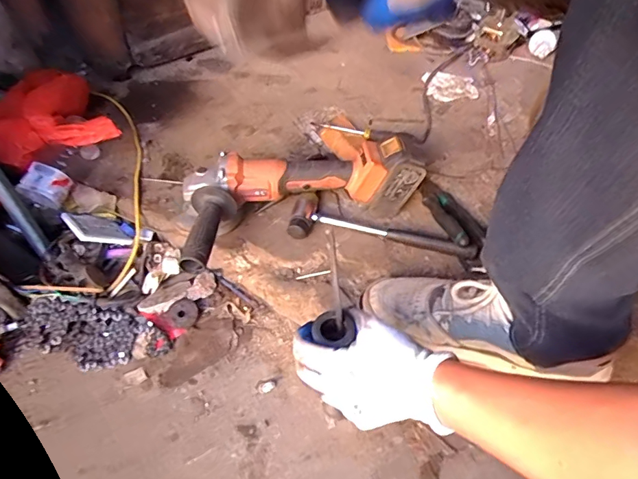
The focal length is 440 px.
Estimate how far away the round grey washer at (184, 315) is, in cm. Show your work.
Edges: (169, 323), (197, 305)
Real span across the view ~ 4.9 cm
Span in pixels = sqrt((197 - 169)**2 + (323 - 305)**2) = 33 px
Depth = focal length * real span / span in pixels = 440 * 4.9 / 33 = 65.3 cm
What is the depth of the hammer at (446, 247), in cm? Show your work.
Edges: (287, 225), (477, 248)
Real span across the view ~ 28.4 cm
Span in pixels = sqrt((477 - 287)**2 + (248 - 225)**2) = 191 px
Depth = focal length * real span / span in pixels = 440 * 28.4 / 191 = 65.4 cm
